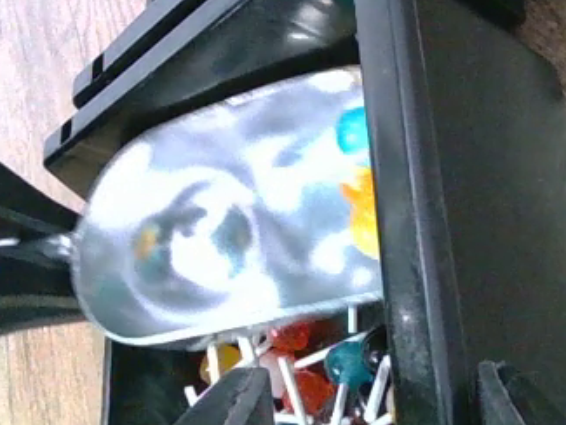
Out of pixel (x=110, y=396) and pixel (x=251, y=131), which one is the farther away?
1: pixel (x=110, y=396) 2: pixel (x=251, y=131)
1
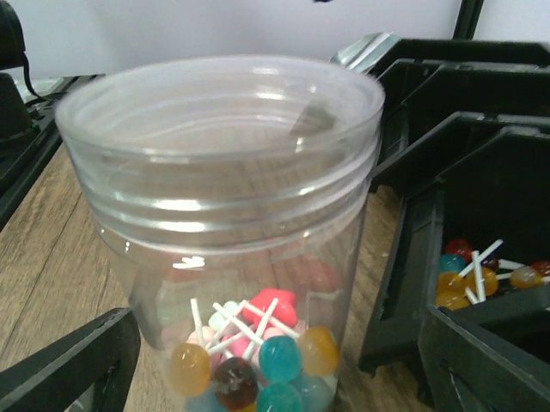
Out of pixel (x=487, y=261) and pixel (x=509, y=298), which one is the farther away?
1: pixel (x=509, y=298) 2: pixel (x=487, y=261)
2
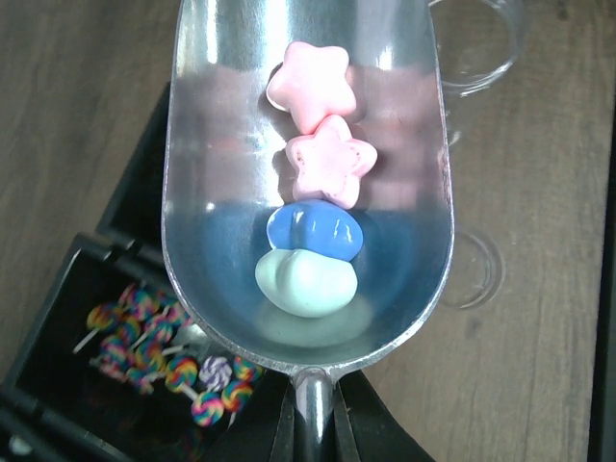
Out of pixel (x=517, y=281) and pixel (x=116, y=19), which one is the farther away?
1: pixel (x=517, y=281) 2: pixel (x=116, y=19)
2
